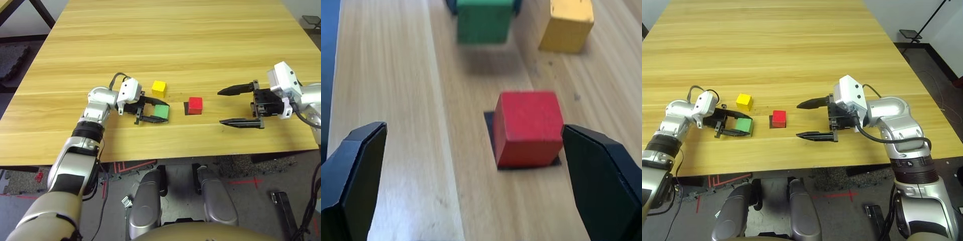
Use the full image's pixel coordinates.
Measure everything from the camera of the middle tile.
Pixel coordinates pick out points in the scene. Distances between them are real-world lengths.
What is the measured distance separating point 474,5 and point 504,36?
3.6 cm

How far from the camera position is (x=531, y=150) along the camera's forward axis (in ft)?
0.672

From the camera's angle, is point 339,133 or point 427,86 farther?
point 427,86

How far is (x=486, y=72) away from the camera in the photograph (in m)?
0.271

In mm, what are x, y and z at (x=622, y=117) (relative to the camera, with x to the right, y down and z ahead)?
(113, -2, 261)

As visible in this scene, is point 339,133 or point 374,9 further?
point 374,9

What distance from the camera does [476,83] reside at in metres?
0.263

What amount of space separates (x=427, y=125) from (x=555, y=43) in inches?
5.54

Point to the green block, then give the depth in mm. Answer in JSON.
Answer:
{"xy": [485, 6], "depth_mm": 214}

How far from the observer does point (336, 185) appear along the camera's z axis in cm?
7.8

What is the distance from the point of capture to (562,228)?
20.4 cm

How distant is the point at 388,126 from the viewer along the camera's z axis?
0.229 m

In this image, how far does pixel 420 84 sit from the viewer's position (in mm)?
255

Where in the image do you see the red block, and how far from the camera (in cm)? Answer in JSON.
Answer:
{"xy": [531, 128], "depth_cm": 19.9}

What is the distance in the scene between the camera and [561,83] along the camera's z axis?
0.904ft

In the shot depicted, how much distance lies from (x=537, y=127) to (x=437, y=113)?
81 millimetres

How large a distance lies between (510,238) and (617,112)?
5.50 inches

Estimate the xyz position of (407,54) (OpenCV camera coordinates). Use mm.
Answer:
(-66, -59, 271)

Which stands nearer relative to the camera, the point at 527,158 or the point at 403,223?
the point at 403,223
